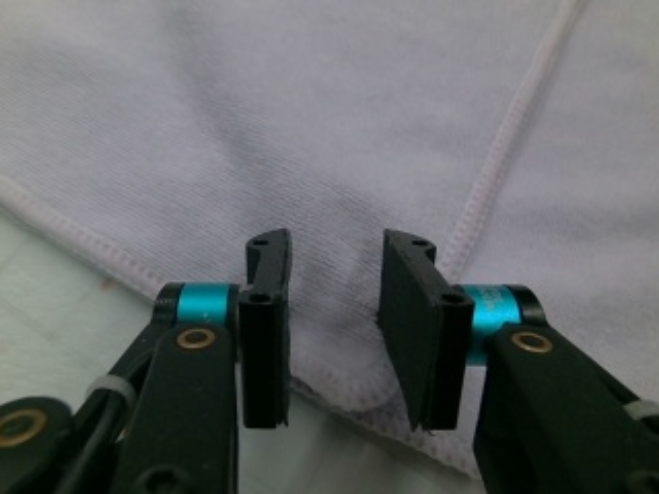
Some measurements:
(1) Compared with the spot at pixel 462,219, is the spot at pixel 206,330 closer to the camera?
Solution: yes
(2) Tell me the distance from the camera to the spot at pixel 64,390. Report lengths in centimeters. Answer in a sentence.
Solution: The spot at pixel 64,390 lies at roughly 10.0 centimetres from the camera.
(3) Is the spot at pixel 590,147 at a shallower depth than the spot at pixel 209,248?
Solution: no
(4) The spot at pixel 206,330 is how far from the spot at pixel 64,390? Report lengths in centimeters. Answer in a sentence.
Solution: The distance from the spot at pixel 64,390 to the spot at pixel 206,330 is 5.6 centimetres.
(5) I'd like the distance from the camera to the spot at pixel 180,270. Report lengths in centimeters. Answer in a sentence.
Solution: The range from the camera to the spot at pixel 180,270 is 10.1 centimetres.
